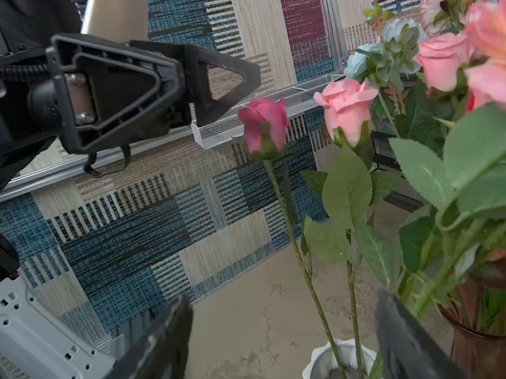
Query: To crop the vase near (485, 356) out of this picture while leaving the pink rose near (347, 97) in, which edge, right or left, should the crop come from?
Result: right
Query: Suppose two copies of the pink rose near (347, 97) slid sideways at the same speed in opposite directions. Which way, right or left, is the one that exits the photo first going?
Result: right
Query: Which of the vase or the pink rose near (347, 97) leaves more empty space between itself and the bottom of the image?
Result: the pink rose
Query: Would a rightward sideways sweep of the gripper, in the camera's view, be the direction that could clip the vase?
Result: yes
